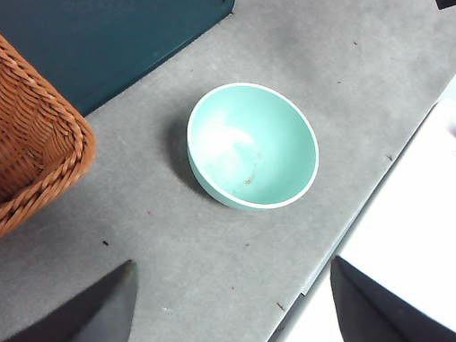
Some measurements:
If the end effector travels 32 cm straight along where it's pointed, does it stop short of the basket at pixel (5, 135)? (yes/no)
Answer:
no
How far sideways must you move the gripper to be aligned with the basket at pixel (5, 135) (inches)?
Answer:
Around 7.4 in to the left.
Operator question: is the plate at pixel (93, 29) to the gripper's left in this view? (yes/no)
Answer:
yes
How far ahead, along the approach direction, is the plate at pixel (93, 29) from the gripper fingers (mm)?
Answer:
Around 322 mm forward.
